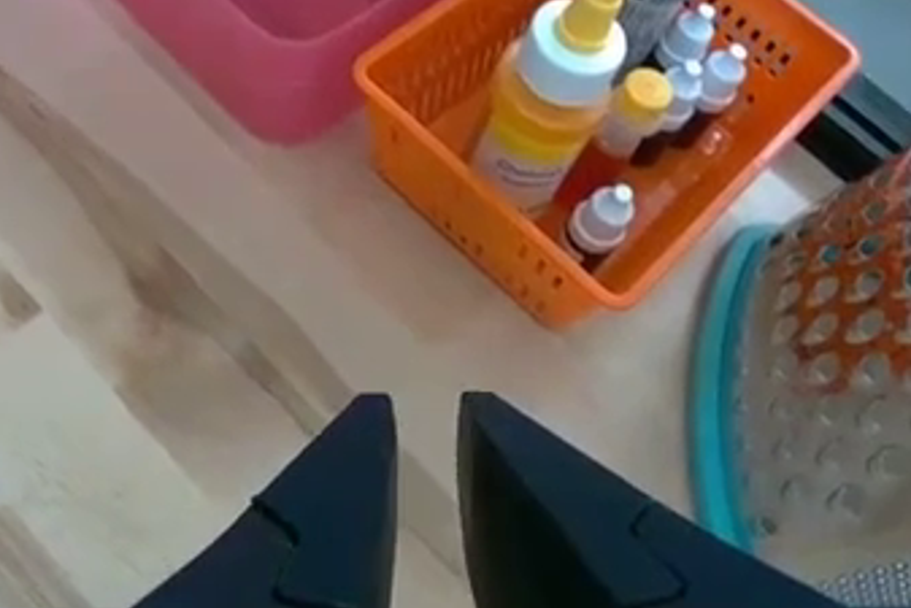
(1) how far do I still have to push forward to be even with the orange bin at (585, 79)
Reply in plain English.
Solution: Depth-wise, along the approach, the orange bin at (585, 79) lies in front of the fingers by 146 millimetres.
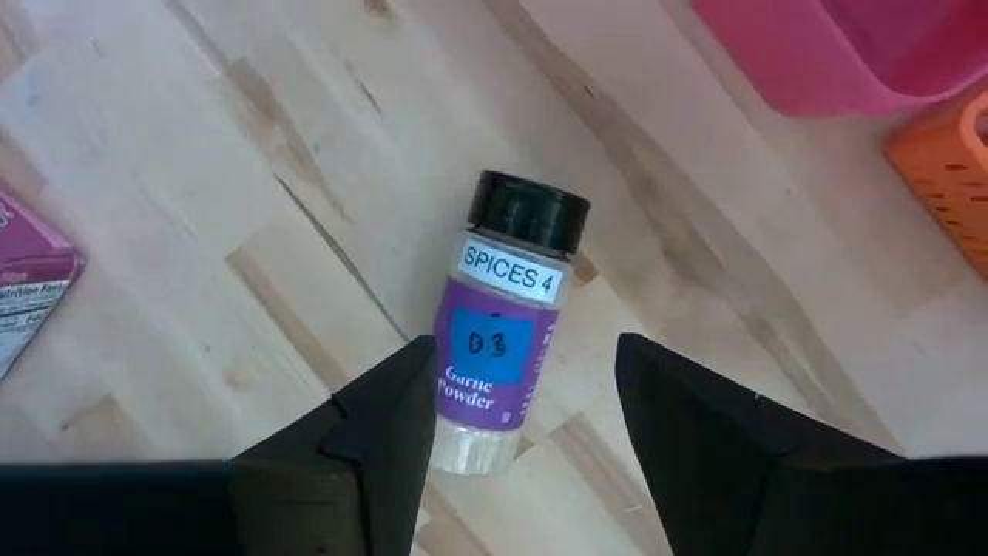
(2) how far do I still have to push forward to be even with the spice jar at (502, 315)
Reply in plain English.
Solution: Depth-wise, along the approach, the spice jar at (502, 315) lies in front of the fingers by 65 millimetres.
